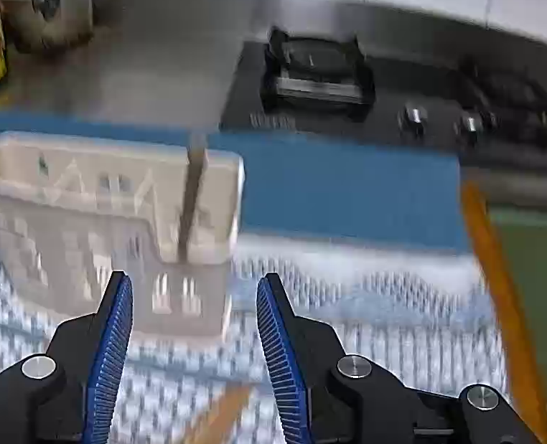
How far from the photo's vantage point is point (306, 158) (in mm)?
532

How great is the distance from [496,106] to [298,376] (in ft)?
2.81

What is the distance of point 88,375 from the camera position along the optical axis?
0.08 metres

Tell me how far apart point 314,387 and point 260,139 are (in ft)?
1.59

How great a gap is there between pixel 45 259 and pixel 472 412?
0.989 feet

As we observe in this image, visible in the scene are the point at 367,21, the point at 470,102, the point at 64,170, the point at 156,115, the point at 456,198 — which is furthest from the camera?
the point at 367,21

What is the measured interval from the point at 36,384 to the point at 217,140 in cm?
49.4

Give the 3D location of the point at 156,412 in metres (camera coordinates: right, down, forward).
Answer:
(-0.081, 0.144, 0.302)

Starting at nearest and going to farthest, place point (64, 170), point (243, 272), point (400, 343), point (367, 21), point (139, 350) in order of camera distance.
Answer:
point (64, 170)
point (139, 350)
point (400, 343)
point (243, 272)
point (367, 21)

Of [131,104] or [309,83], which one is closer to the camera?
[131,104]

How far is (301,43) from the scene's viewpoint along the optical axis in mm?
817

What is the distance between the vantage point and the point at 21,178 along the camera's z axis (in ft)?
1.02

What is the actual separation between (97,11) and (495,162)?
3.089ft

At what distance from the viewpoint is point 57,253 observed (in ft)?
0.94

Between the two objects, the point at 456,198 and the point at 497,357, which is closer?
the point at 497,357

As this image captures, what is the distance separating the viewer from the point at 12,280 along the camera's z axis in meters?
0.33

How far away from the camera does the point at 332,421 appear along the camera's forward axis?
7.7 centimetres

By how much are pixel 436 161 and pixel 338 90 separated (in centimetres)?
27.6

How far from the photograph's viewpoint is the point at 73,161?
30.6 centimetres

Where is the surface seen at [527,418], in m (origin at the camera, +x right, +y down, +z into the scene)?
(0.230, 0.175, 0.315)

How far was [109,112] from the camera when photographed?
2.146 feet

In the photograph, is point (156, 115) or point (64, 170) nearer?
point (64, 170)

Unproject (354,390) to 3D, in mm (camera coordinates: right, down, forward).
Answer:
(16, 32, 80)
